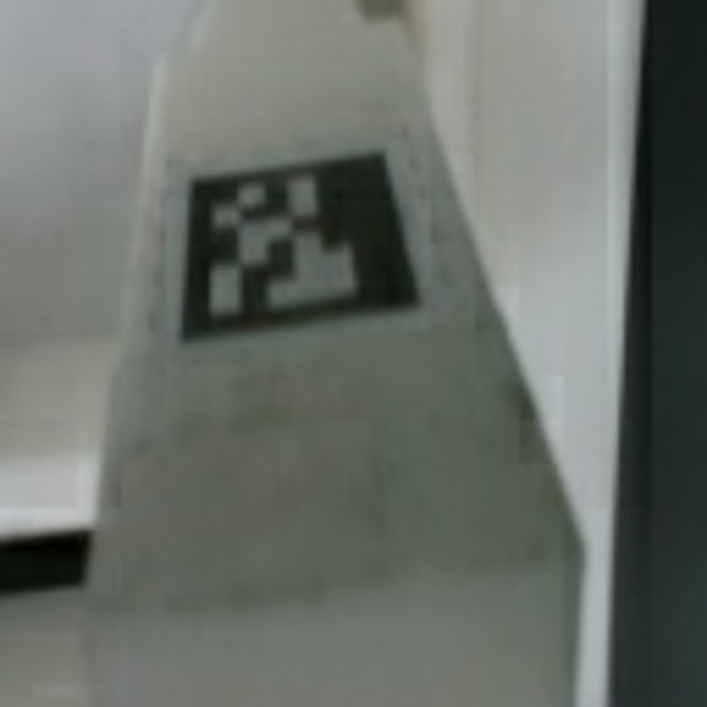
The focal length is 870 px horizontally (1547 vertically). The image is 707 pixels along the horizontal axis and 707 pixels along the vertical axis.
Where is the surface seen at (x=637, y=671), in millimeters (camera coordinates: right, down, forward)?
(53, 34, 173)

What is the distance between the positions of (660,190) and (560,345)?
0.036 metres

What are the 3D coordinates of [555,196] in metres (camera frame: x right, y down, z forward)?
(0.027, -0.012, 0.122)

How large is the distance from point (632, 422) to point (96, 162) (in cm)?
9.7

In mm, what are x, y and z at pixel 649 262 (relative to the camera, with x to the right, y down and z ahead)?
(50, -9, 155)

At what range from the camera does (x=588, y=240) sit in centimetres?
12.4

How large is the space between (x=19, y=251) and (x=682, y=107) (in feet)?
0.360

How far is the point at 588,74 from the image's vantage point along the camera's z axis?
0.119 metres

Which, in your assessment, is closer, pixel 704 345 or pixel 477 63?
pixel 477 63

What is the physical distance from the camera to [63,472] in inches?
5.54

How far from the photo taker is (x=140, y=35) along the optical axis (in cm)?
13.5

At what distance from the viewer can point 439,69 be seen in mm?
118

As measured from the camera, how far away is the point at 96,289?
0.468 feet

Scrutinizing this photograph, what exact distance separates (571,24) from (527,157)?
1.1 centimetres

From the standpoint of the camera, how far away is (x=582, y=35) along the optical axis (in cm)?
11.8

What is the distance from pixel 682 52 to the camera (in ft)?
0.481

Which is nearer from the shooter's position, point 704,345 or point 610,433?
point 610,433

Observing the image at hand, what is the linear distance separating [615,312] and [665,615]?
0.190ft

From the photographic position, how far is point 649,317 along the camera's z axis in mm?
157
